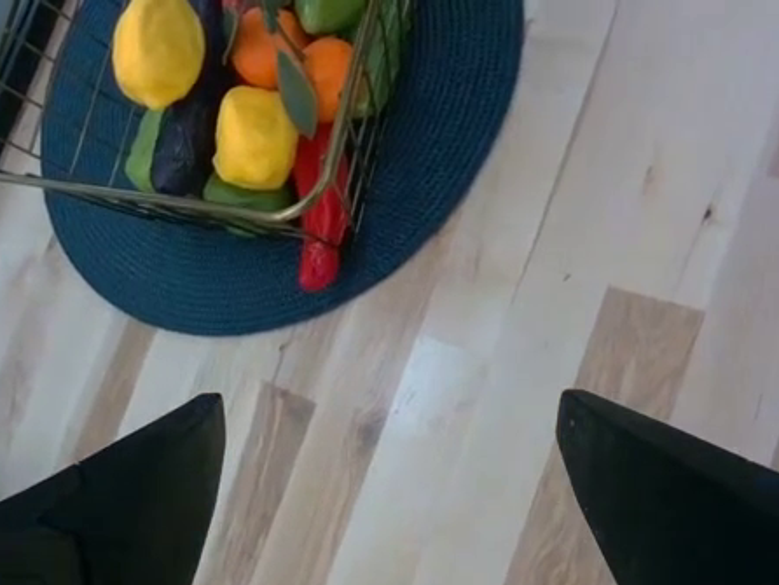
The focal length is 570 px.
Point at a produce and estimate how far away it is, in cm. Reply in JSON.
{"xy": [156, 37], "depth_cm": 31.2}
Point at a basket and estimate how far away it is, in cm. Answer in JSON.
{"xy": [137, 199], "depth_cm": 29.6}
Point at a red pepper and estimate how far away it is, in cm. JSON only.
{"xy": [327, 217], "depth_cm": 32.3}
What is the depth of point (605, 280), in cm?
30.0
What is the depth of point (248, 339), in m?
0.369
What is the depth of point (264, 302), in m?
0.368
